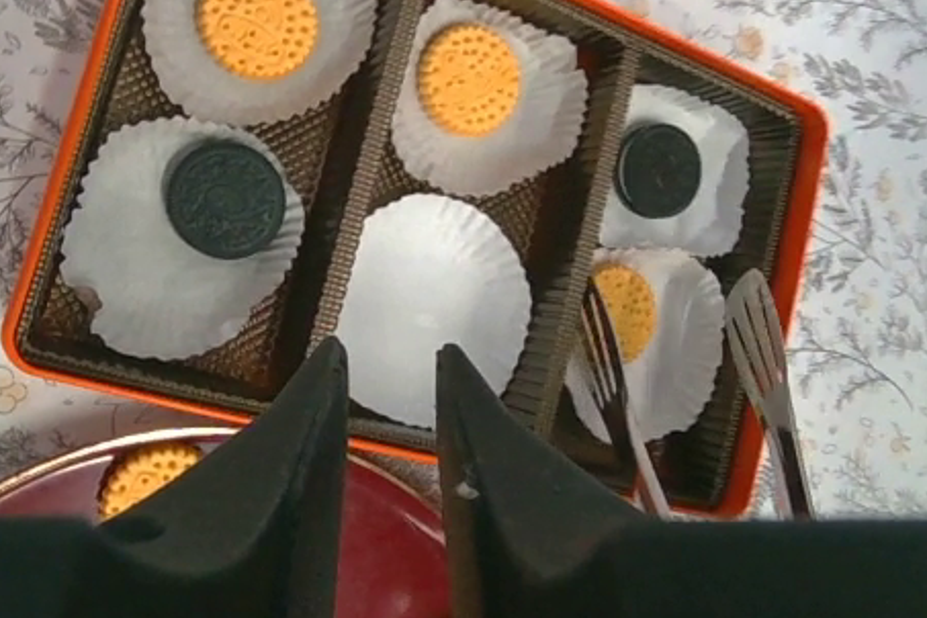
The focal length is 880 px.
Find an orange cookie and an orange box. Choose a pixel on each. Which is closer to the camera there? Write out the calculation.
Orange cookie: at (631, 307), depth ≈ 42.3 cm
Orange box: at (91, 95), depth ≈ 29.0 cm
Compare the depths: 29.0 < 42.3
Closer: orange box
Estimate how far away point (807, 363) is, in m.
0.487
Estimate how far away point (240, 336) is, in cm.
34.9
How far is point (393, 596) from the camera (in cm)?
38.6
